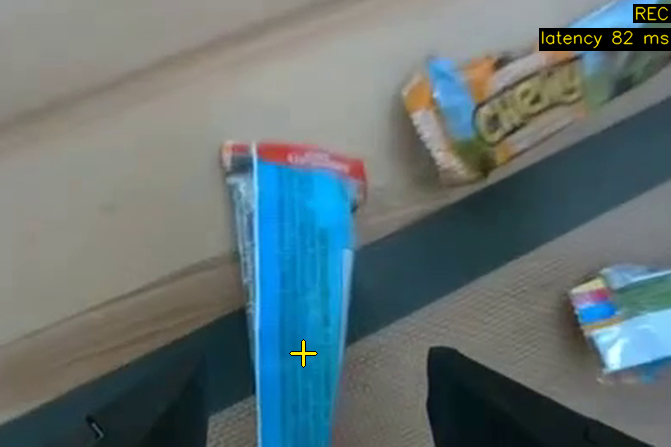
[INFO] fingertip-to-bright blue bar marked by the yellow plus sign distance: 29 mm.
